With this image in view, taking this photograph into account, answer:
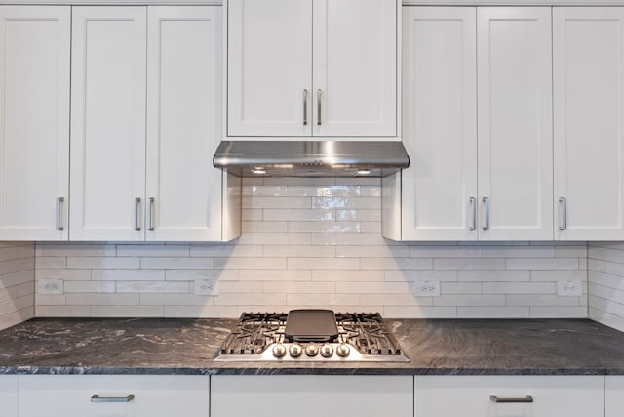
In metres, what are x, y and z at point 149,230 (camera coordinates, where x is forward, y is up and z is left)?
(1.75, -0.10, 0.74)

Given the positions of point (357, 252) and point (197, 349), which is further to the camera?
point (357, 252)

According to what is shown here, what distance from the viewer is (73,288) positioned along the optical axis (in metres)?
2.10

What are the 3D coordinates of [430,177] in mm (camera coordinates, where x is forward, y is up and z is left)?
(1746, 141, -536)

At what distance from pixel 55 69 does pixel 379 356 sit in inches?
74.2

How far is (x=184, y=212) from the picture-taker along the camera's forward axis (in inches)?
69.2

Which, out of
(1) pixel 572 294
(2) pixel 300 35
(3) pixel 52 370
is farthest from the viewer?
(1) pixel 572 294

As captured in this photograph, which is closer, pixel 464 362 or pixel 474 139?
pixel 464 362

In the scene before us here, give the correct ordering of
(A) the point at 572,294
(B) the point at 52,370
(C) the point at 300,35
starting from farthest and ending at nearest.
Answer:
1. (A) the point at 572,294
2. (C) the point at 300,35
3. (B) the point at 52,370

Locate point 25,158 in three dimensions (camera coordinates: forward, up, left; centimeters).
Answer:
(175, 23, 129)

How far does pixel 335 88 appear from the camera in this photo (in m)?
1.70

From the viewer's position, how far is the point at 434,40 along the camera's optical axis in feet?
5.74

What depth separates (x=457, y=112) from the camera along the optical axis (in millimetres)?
1745

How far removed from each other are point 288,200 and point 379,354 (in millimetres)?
947

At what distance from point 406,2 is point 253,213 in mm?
1269

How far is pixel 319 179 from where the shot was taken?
2.11 m

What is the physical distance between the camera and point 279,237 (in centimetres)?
210

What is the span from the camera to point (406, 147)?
5.75ft

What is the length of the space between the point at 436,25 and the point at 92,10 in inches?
61.7

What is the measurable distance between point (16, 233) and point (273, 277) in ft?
3.98

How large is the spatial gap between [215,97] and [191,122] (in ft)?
0.52

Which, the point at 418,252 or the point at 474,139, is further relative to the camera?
the point at 418,252

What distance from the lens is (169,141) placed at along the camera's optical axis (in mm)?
1752
